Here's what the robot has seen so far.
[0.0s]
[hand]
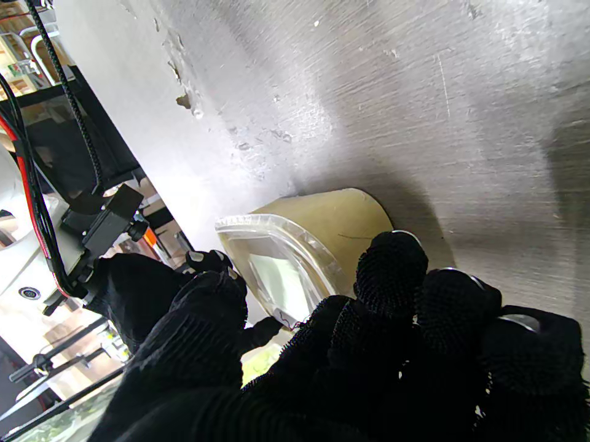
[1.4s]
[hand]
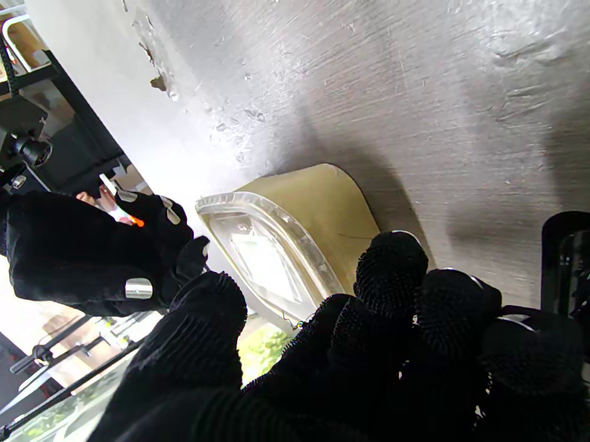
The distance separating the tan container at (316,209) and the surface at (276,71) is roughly 8.3cm.
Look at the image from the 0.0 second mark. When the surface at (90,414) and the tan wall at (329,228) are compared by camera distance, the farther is the surface at (90,414).
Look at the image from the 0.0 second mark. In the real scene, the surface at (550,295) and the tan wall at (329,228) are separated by 10.2cm, point to point.
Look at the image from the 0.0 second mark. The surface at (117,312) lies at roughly 25.6cm from the camera.
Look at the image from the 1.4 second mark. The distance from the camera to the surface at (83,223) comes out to 25.5cm.
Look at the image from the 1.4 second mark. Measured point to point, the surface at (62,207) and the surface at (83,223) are 1.7cm apart.
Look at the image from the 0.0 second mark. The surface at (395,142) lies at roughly 15.8cm from the camera.
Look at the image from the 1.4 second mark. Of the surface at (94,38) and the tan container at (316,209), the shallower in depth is the tan container at (316,209).
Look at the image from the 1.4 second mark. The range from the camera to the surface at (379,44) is 13.3cm.
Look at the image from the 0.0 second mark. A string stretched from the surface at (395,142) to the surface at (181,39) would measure 21.8cm.
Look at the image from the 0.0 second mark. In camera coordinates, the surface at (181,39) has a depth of 28.5cm.
